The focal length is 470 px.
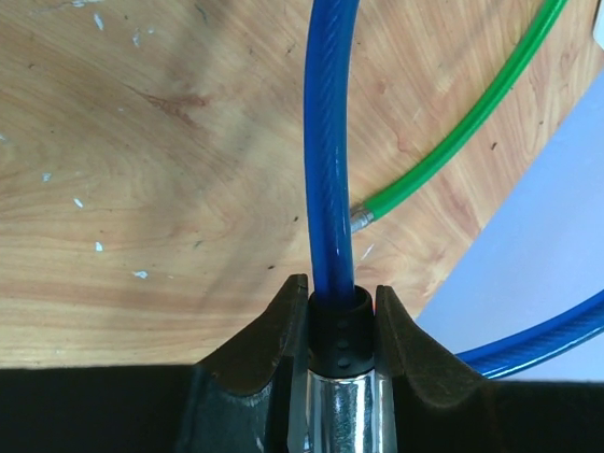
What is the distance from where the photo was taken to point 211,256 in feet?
0.698

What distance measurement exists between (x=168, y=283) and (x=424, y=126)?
0.181 m

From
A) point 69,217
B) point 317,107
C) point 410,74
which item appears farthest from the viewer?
point 410,74

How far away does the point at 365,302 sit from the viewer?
13.4 centimetres

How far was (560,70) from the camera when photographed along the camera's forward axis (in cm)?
42.6

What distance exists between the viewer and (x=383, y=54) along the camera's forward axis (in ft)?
0.705

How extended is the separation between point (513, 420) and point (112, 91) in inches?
5.26

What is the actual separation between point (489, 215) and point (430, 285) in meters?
0.117

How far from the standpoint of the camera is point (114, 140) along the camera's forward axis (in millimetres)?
145

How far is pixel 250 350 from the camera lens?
3.50 inches

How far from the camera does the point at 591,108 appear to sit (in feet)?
2.015

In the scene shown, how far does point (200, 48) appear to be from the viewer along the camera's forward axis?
14.8 centimetres

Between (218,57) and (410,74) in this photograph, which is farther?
(410,74)

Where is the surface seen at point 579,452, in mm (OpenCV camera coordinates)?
(19, 15, 29)

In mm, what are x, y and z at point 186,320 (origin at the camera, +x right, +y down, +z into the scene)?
(-55, 45, 228)

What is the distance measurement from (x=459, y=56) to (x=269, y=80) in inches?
5.77

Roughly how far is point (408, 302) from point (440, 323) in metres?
0.172

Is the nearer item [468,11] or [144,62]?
[144,62]

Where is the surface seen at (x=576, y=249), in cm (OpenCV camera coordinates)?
(37.2, 3.1, 59.5)

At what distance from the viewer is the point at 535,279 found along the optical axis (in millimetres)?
613

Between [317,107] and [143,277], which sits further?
[143,277]

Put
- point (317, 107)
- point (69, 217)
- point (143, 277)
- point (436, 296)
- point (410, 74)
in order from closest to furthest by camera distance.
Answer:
point (317, 107) < point (69, 217) < point (143, 277) < point (410, 74) < point (436, 296)

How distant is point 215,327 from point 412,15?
7.25 inches
